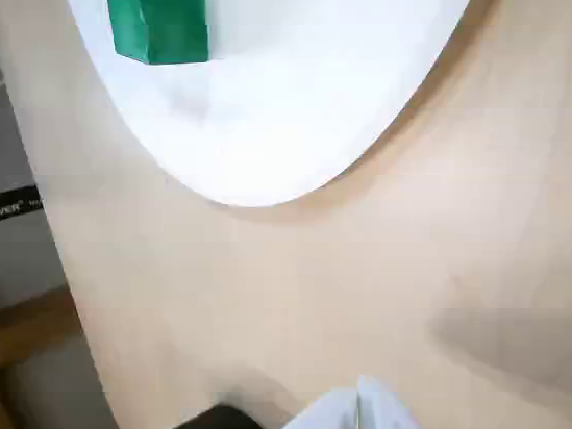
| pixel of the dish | column 307, row 95 |
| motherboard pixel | Not in the image. |
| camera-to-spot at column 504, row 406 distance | 0.10 meters. |
